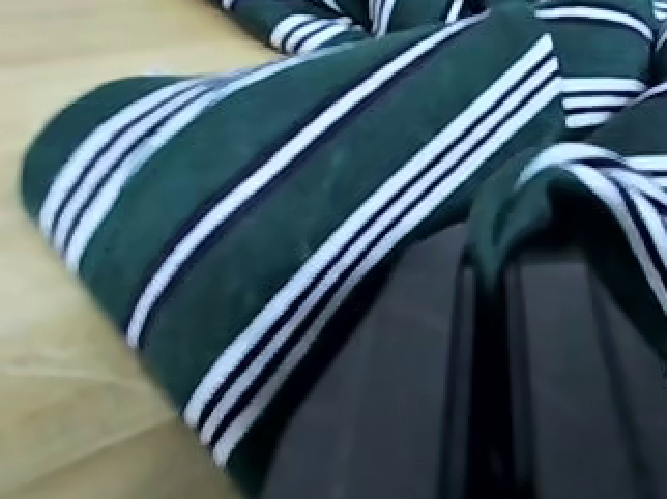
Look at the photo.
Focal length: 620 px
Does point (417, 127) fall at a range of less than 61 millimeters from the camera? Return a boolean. false
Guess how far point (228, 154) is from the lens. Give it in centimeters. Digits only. 10.3
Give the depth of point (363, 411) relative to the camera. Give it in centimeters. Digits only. 6.5
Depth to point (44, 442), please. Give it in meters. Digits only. 0.100
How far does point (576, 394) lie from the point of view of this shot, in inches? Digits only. 2.4
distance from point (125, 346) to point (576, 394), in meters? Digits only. 0.075
